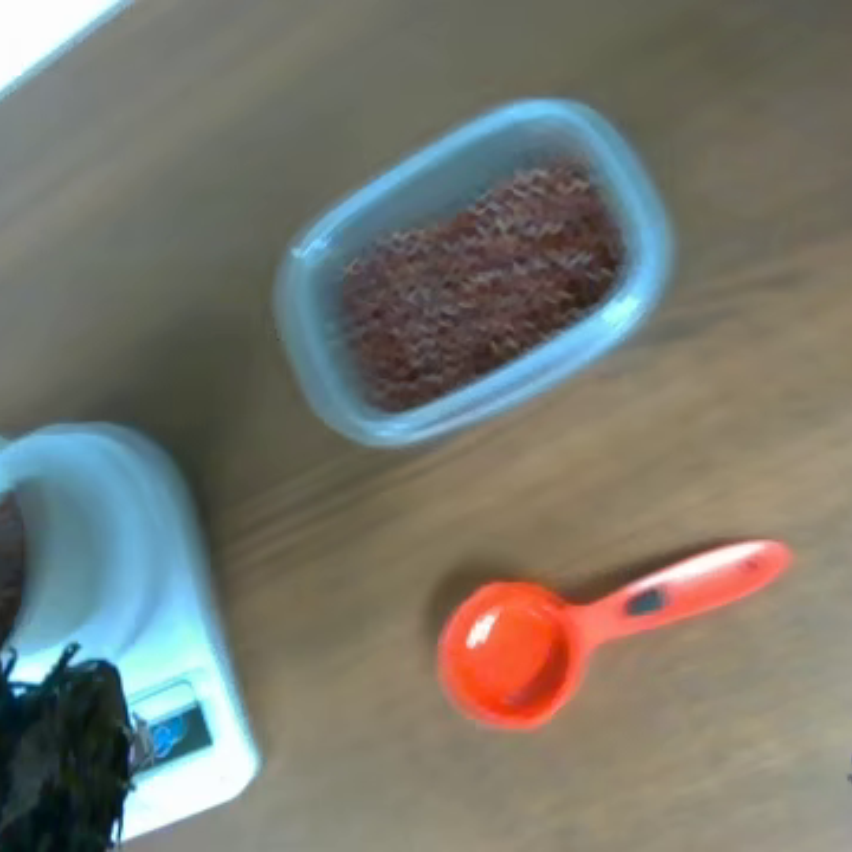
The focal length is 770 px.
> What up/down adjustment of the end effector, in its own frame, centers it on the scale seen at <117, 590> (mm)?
169 millimetres down
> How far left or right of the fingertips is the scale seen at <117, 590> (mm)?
202 millimetres left
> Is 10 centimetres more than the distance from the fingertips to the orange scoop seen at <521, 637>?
No
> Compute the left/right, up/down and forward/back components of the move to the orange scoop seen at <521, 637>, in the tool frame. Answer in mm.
5 millimetres right, 156 millimetres down, 199 millimetres forward
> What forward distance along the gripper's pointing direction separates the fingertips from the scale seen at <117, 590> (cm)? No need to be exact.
25 centimetres
